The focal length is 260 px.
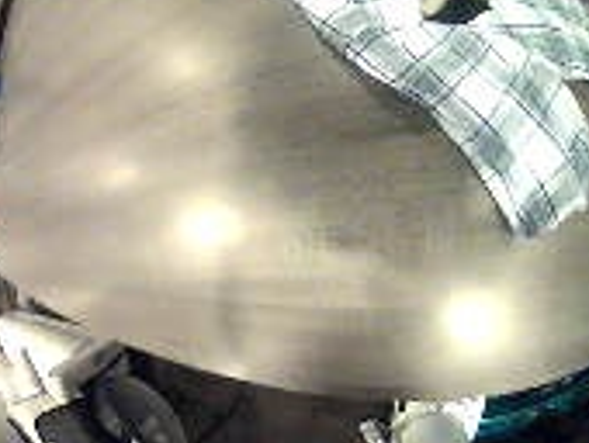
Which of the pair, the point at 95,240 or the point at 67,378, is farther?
the point at 67,378

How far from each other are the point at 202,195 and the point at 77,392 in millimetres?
1298

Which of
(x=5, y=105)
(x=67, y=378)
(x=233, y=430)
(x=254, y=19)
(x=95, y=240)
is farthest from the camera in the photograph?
(x=233, y=430)

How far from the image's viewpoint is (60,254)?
320 mm

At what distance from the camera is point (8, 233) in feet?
1.239

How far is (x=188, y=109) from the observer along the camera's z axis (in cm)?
23.3

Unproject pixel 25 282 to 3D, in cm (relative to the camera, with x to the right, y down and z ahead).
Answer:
(-61.7, 13.8, 38.0)

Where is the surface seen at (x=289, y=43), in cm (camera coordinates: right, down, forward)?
(0.5, -15.4, 20.5)

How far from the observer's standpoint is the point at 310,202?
8.72 inches

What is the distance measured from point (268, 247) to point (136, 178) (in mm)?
174

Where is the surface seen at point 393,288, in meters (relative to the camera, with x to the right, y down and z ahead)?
(0.084, 0.054, 0.215)

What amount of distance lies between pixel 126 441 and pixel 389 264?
5.105 feet

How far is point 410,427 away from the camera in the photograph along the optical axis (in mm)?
289

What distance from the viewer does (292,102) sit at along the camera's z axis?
0.213 metres

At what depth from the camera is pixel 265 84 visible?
21.5cm

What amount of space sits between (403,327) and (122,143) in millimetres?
351

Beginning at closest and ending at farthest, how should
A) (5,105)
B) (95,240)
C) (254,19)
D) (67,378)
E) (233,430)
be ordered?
(254,19) → (95,240) → (5,105) → (67,378) → (233,430)

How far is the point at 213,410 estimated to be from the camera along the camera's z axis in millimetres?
1264

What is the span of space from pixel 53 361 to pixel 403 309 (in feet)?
6.060

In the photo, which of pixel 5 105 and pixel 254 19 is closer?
pixel 254 19

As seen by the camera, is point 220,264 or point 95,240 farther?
point 95,240

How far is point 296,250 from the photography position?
0.754 ft

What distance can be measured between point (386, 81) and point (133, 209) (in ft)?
0.938
